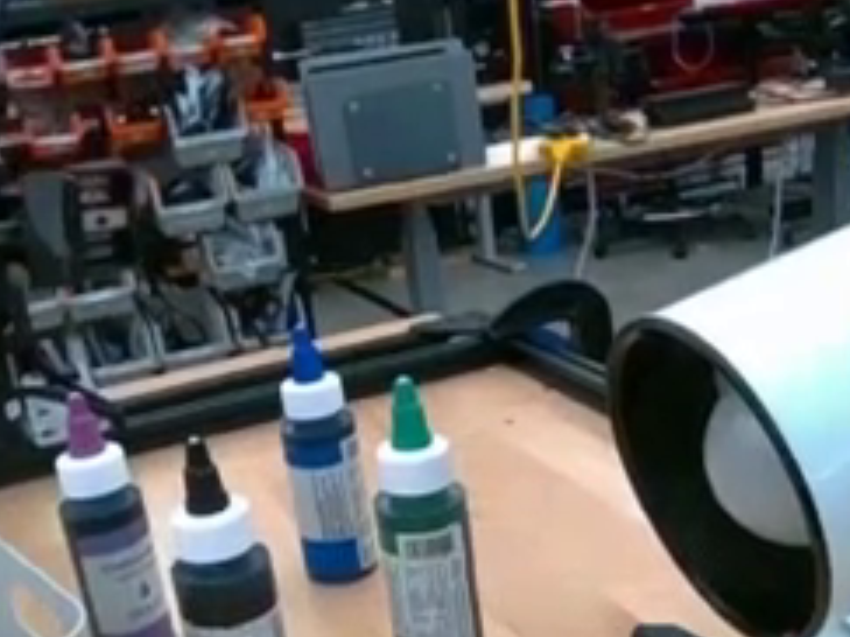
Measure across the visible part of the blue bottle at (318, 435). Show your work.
True size ≈ 11.8 cm
Opposite edges: (297, 327), (346, 578)
Apparent size = √((346 − 297)² + (578 − 327)²) = 256 px
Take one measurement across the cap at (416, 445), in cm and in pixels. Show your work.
True size ≈ 3.9 cm
Opposite edges: (416, 386), (416, 495)
Apparent size = 495 − 386 = 109 px
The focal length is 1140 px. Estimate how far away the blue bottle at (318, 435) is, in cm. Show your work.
Distance = focal length × true size ÷ apparent size = 1140 × 11.8 ÷ 256 = 52.5 cm
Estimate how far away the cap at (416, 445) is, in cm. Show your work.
Distance = focal length × true size ÷ apparent size = 1140 × 3.9 ÷ 109 = 40.8 cm
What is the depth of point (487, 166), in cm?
215.6
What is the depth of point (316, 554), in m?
0.531
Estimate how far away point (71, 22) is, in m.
2.067
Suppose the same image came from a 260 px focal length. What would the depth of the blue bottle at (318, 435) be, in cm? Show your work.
Distance = focal length × true size ÷ apparent size = 260 × 11.8 ÷ 256 = 12.0 cm
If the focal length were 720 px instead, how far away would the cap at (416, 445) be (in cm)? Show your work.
Distance = focal length × true size ÷ apparent size = 720 × 3.9 ÷ 109 = 25.8 cm
